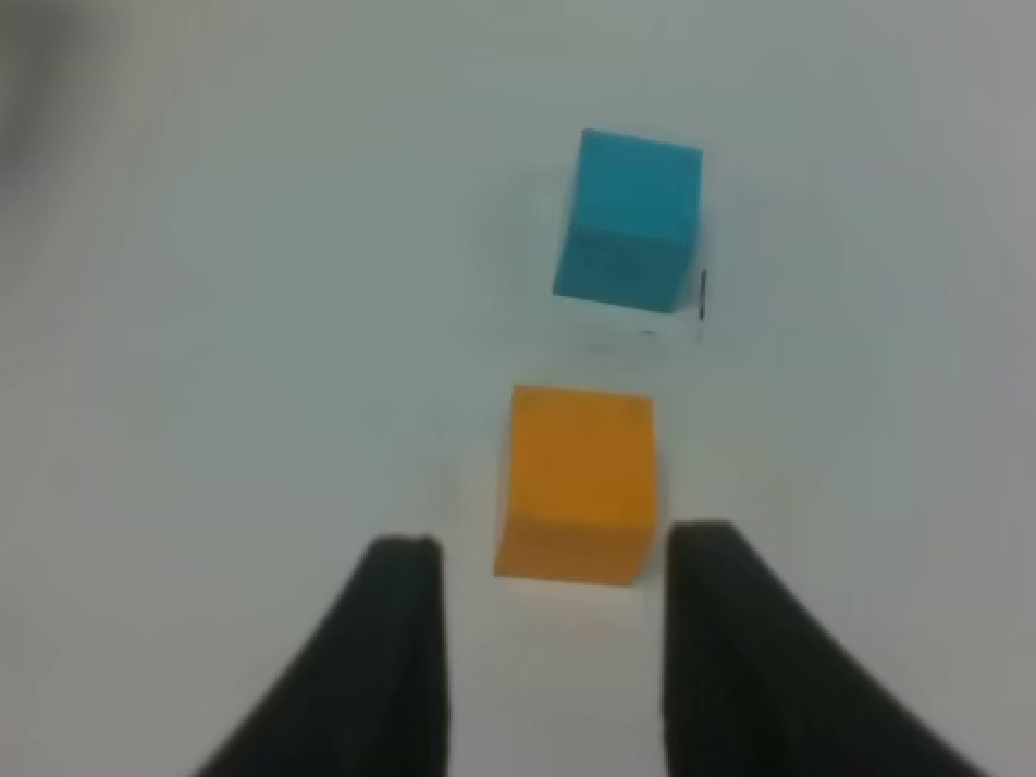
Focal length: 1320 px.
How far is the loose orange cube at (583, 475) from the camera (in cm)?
37.0
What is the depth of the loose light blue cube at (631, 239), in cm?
43.5
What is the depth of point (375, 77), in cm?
49.4
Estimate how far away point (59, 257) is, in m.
0.426
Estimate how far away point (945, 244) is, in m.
0.477
